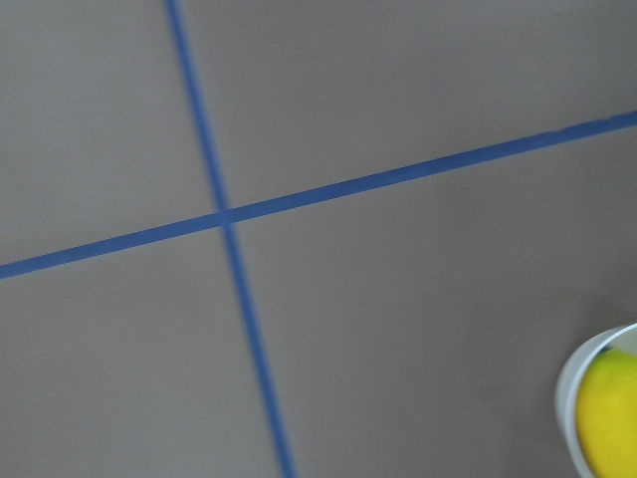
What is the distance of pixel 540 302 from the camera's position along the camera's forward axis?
0.308 meters

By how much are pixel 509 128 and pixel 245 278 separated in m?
0.209

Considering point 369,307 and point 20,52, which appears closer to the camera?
point 369,307

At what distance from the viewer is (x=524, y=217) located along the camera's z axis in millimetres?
312

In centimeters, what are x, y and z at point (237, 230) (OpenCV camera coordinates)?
(-5.8, -0.8, 32.9)

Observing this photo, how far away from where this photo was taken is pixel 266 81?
1.095ft

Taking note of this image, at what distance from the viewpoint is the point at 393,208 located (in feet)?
1.051

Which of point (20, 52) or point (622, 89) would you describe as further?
point (20, 52)

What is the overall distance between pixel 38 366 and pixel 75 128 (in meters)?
0.177

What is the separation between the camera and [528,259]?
31.0 centimetres

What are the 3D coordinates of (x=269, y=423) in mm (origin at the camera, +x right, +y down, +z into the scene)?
(-34, 126, 320)

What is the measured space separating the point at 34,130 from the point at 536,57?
36.8cm

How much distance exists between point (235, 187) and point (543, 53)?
233 millimetres

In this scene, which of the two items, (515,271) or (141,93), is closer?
(515,271)

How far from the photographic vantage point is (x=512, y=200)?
1.029 ft

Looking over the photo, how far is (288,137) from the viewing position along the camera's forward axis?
0.330 metres

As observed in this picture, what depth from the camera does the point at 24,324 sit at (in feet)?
1.116

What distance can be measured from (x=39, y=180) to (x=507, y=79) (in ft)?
1.135

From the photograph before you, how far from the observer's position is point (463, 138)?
319 mm

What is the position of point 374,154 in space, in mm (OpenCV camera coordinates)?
(39, -61, 324)

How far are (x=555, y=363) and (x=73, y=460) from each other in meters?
0.343
